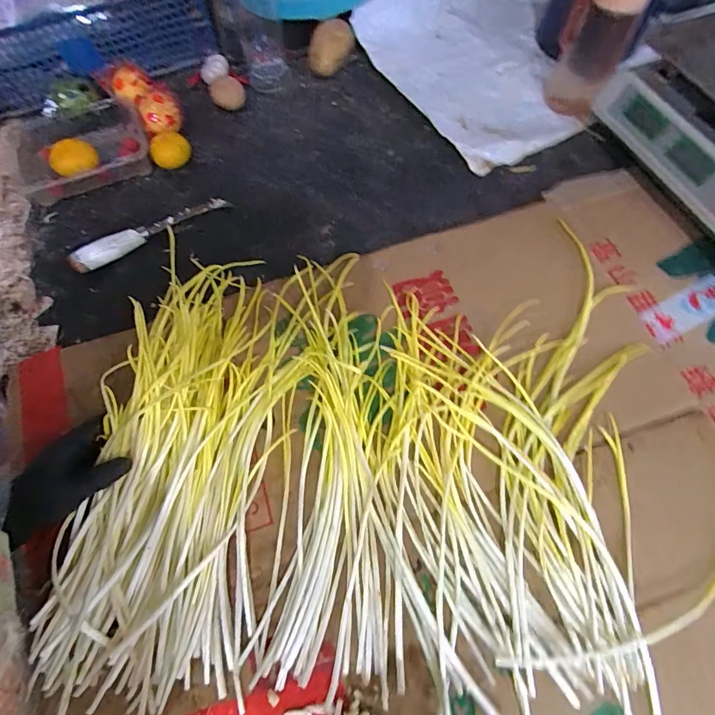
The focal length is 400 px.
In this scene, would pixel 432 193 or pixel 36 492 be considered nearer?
pixel 36 492

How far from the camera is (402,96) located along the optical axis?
0.605 m

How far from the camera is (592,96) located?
54.9cm

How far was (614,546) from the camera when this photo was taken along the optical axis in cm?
35.3

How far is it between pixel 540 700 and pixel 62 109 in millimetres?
894

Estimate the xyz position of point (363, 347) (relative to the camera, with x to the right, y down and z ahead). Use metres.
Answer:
(0.007, -0.011, 0.432)

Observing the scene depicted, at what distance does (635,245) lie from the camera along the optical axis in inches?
18.54

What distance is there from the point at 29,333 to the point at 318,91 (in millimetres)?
543

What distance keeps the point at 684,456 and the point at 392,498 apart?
0.275m

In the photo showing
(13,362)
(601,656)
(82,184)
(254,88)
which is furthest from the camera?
(254,88)

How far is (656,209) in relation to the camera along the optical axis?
1.606 ft

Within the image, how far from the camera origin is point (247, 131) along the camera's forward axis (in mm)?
611

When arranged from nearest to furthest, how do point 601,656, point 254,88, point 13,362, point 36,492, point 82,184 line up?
point 601,656, point 36,492, point 13,362, point 82,184, point 254,88

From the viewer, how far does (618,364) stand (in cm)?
40.0

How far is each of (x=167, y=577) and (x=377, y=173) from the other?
1.762 ft

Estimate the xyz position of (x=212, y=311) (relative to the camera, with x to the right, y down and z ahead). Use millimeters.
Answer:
(-163, -52, 447)

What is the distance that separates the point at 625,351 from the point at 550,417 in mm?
113

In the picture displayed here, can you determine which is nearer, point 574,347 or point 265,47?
point 574,347

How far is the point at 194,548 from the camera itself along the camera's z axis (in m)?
0.353

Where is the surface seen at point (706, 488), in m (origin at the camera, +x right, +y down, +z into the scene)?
(0.312, 0.117, 0.355)

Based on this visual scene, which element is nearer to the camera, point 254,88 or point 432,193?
point 432,193

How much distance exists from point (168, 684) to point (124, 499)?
0.150 metres

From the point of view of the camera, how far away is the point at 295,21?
0.609m
